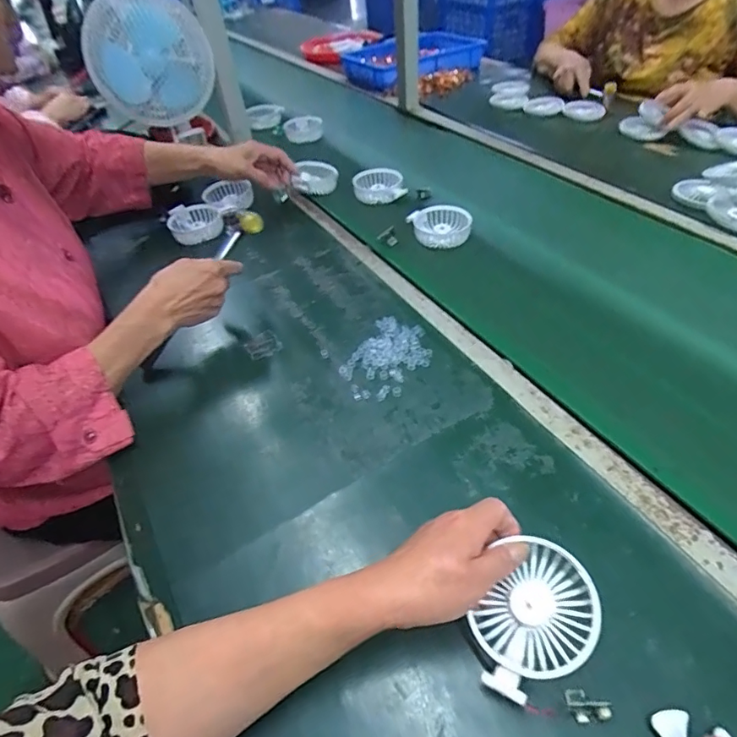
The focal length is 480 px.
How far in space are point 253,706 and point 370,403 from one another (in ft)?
0.977

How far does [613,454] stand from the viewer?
475 millimetres

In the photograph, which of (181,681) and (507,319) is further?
(507,319)

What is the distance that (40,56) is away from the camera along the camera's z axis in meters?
1.421

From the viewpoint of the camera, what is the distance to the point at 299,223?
32.43 inches

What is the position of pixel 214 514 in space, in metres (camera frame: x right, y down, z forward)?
(-0.151, 0.143, 0.469)

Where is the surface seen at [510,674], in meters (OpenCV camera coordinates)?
(0.098, 0.212, 0.332)

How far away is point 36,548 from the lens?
26.47 inches

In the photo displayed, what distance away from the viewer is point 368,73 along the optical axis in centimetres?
120.7

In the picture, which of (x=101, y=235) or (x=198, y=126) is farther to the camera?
(x=198, y=126)

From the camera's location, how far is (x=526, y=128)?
3.546 feet

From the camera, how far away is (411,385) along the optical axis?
1.823 feet

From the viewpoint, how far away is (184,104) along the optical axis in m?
0.907

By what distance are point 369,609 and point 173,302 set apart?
1.320 ft

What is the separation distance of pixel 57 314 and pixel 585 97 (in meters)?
1.127

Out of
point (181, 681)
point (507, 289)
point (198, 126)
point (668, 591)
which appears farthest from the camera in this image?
point (198, 126)

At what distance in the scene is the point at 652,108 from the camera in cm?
91.9

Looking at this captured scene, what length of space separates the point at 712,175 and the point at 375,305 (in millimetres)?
612

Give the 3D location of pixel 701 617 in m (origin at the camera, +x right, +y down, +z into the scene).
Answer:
(0.255, 0.190, 0.366)

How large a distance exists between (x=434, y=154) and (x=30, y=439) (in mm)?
868

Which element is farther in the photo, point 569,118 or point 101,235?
point 569,118

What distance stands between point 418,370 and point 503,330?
0.649 feet

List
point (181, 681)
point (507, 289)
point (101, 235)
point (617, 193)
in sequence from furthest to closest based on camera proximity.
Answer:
1. point (101, 235)
2. point (617, 193)
3. point (507, 289)
4. point (181, 681)
